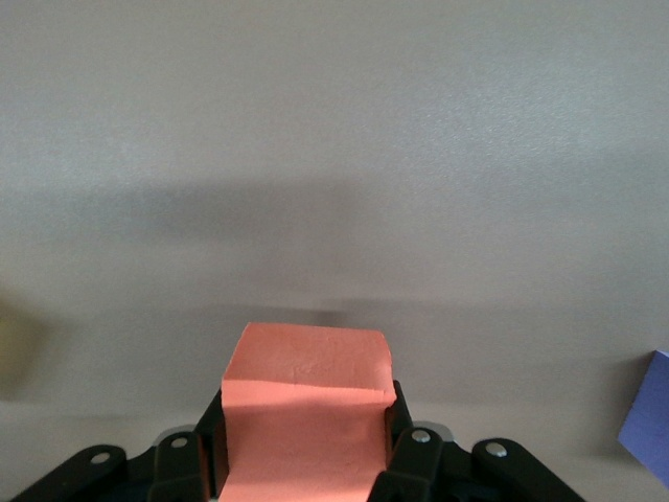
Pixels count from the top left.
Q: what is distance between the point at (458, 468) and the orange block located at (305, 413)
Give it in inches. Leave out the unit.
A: 1.9
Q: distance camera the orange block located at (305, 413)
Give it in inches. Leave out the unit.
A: 5.2
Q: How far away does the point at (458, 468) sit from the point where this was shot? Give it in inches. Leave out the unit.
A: 4.2
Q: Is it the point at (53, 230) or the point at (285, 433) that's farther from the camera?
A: point at (53, 230)
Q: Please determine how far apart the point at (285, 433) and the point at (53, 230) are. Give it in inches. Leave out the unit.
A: 7.3
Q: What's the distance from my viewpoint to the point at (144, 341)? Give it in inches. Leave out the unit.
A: 9.4
